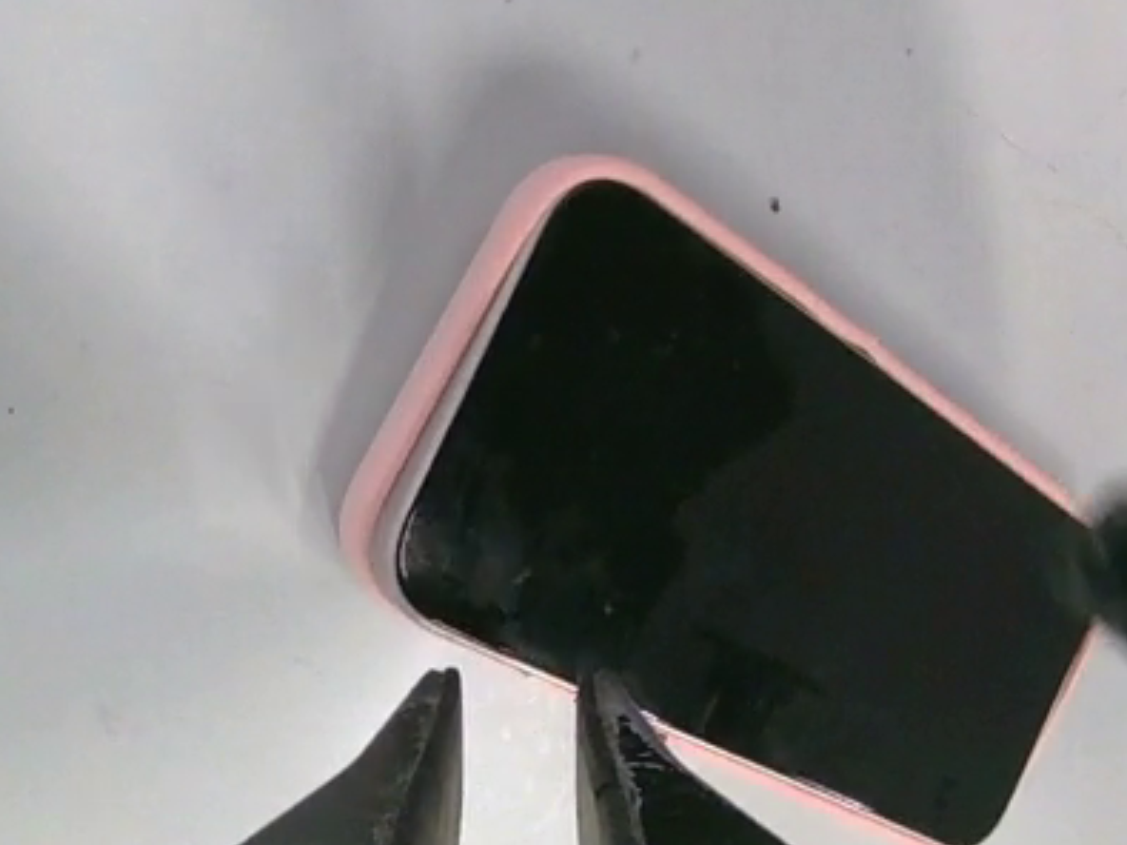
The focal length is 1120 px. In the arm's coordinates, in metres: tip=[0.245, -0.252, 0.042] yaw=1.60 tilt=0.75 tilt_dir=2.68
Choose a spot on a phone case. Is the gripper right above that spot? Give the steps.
Phone case: pixel (380, 498)
Spot straight below the gripper: (459, 655)
Gap right in the image ≈ -0.009 m
Gap up in the image ≈ 0.023 m
Image right, in the arm's axes = (cos(yaw), sin(yaw)) = (cos(1.60), sin(1.60)) = (-0.029, 1.000)
Image up, in the arm's axes = (-sin(yaw), cos(yaw)) = (-1.000, -0.029)
Move = gap right × image right + gap up × image up = -0.009 × (-0.029, 1.000) + 0.023 × (-1.000, -0.029) = (-0.023, -0.010) m
New position = tip + move = (0.245, -0.252) + (-0.023, -0.010) = (0.222, -0.262) m
Length of the move = √((-0.023)² + (-0.010)²) = 0.025 m
Lined up (within 0.02 m)? 0.025 ≥ 0.02, so no
